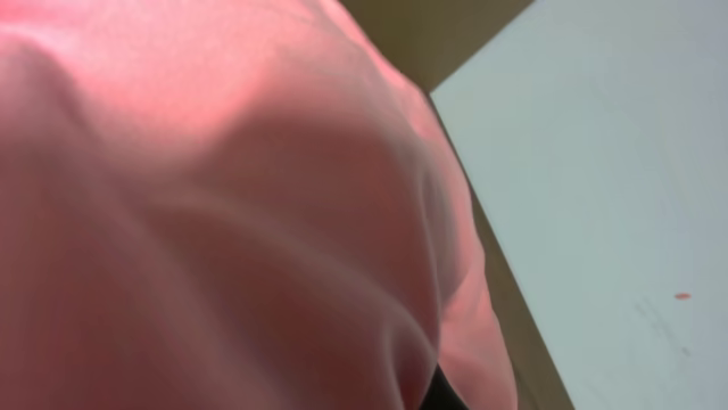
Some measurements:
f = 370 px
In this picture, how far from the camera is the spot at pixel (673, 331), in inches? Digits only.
15.2

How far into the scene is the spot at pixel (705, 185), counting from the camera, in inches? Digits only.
13.8

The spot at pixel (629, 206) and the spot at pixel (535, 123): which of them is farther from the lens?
spot at pixel (535, 123)

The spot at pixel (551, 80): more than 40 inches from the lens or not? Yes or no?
No.

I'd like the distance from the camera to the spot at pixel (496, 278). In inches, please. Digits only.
19.2

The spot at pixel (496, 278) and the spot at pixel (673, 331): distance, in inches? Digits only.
7.4

